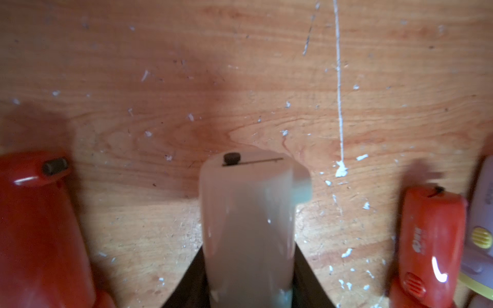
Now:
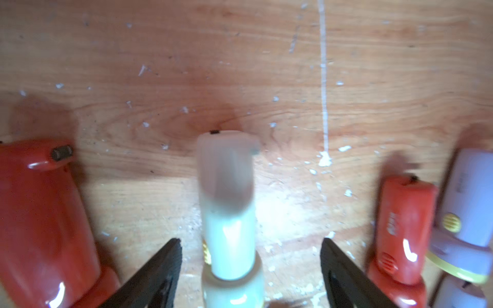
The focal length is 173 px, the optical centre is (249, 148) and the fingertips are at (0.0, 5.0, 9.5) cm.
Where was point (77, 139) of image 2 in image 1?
[74, 150]
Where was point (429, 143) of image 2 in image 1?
[452, 150]
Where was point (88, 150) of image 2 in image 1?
[86, 162]
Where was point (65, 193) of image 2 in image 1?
[57, 212]
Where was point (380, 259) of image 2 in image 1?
[404, 280]
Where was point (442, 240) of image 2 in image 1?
[472, 258]
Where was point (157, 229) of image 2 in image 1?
[159, 248]
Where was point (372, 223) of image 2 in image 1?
[393, 238]
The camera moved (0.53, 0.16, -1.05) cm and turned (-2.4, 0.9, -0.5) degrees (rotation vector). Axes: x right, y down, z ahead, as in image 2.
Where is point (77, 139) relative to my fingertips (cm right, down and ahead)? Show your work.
Match in image 1: (74, 150)
Lens distortion: small
With the camera's turn undone = (74, 150) rotated by (2.4, -0.9, 0.5) degrees = (68, 141)
Parallax in x = 68 - 77 = -9 px, too small to triangulate
Estimated depth ≈ 10.6 cm
Right of the camera = (x - centre x) * depth / focal length = (77 - 249) * 10.6 / 173 = -10.5 cm
Down from the camera = (y - centre y) * depth / focal length = (139 - 148) * 10.6 / 173 = -0.6 cm
From the fingertips = (right, down, depth) - fingertips = (-10.5, -0.6, 10.6) - (0.0, 5.0, 9.5) = (-10.5, -5.6, 1.1) cm
Between the fingers? no
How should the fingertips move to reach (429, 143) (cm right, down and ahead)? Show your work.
Match in image 1: (452, 150)
Lens distortion: small
With the camera's turn undone = (452, 150) rotated by (2.4, -0.9, 0.5) degrees = (446, 145)
Parallax in x = 446 - 429 = 17 px
Pixels from centre = 446 - 249 = 197 px
Depth = (focal length * move right - pixels from centre * move ahead) / parallax = (173 * 0.53 - 197 * (-1.05)) / 17 = (91.69 - (-206.85)) / 17 = 298.54 / 17 = 17.6 cm
Right of the camera = (x - centre x) * depth / focal length = (429 - 249) * 17.6 / 173 = 18.3 cm
Down from the camera = (y - centre y) * depth / focal length = (143 - 148) * 17.6 / 173 = -0.5 cm
From the fingertips = (right, down, depth) - fingertips = (18.3, -0.5, 17.6) - (0.0, 5.0, 9.5) = (18.3, -5.5, 8.1) cm
Between the fingers? no
